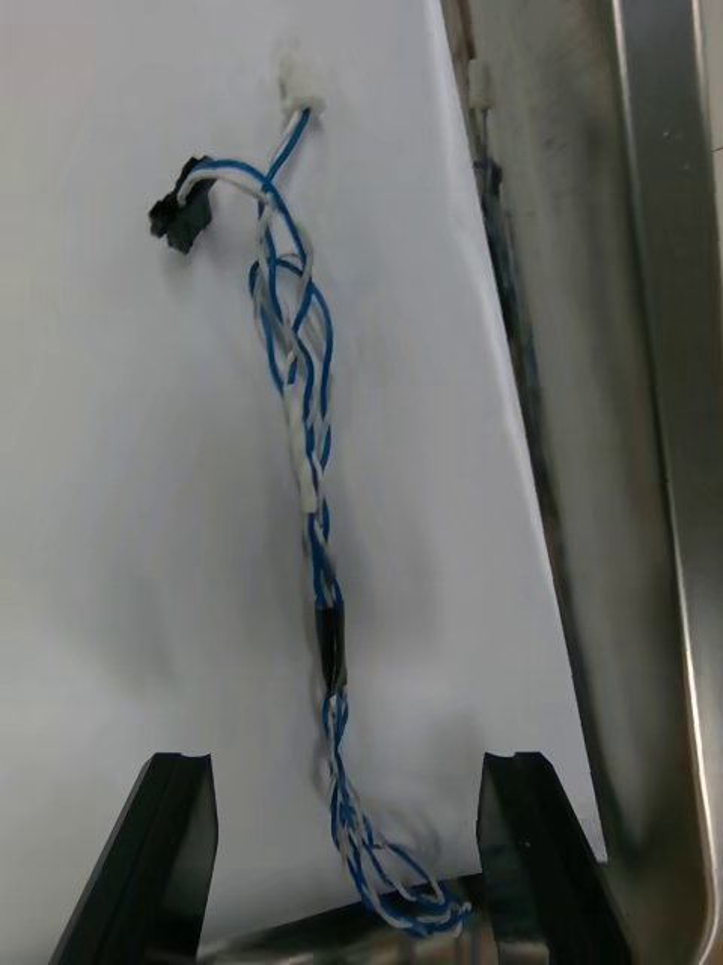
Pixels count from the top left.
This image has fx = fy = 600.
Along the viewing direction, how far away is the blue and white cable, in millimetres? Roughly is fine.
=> 106mm
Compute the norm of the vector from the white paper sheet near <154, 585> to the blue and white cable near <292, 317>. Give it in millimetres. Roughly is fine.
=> 58mm
